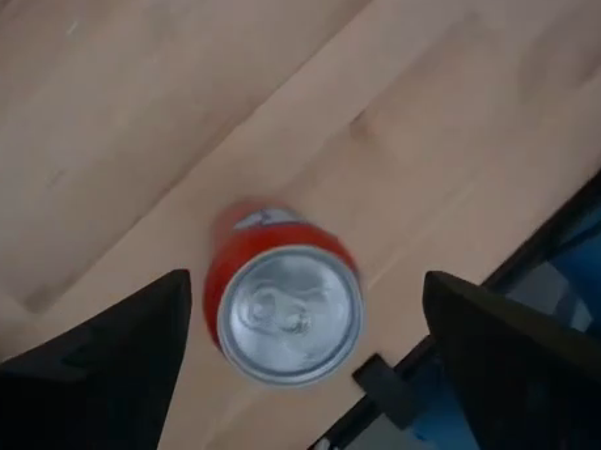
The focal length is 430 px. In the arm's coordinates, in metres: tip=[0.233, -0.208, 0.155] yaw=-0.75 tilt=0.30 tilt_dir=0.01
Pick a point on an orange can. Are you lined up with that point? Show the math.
Orange can: pixel (286, 309)
Spot straight below the gripper: (276, 251)
Gap right in the picture ~ 0.003 m
Gap up in the picture ~ -0.022 m
Picture right, in the arm's axes = (cos(yaw), sin(yaw)) = (cos(-0.75), sin(-0.75)) = (0.732, -0.682)
Picture up, in the arm's axes = (-sin(yaw), cos(yaw)) = (0.682, 0.732)
Move = gap right * picture right + gap up * picture up = 0.003 * (0.732, -0.682) + (-0.022) * (0.682, 0.732) = (-0.013, -0.018) m
Goal = tip + move = (0.233, -0.208) + (-0.013, -0.018) = (0.220, -0.226) m
Distance to move = sqrt((-0.013)**2 + (-0.018)**2) = 0.022 m
Lined up (within 0.02 m)? 0.022 >= 0.02, so no
